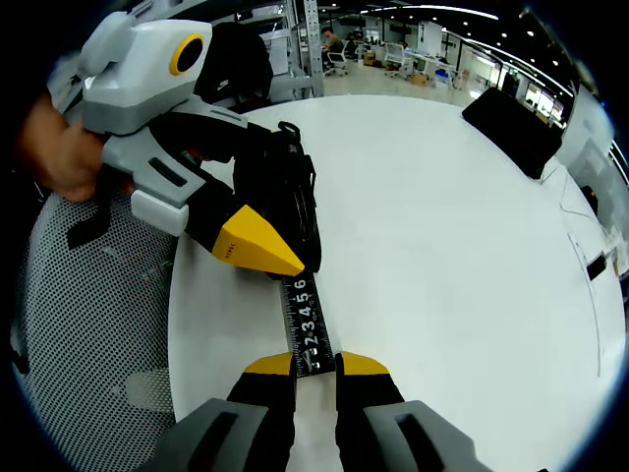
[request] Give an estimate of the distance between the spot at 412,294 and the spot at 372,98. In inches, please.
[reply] About 16.5in.
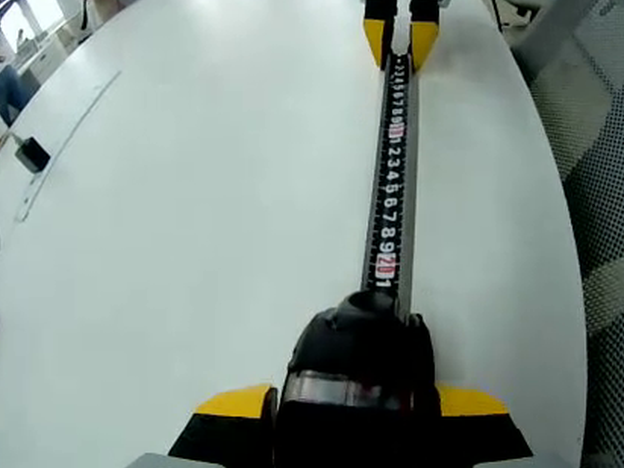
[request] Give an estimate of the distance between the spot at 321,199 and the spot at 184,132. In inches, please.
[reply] About 6.7in.
